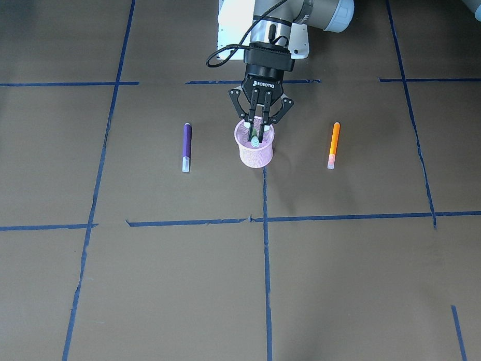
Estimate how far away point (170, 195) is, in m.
0.850
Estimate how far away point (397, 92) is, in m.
1.006
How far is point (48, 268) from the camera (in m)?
0.773
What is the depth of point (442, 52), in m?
1.070
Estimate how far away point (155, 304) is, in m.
0.751
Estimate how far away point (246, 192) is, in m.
0.858
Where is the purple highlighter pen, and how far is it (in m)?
(187, 140), 0.902 m
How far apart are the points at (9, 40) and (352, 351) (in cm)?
121.8
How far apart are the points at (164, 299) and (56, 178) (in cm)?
39.6
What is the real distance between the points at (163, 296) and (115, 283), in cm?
10.8
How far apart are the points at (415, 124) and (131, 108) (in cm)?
75.5
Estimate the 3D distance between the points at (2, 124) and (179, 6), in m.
0.581
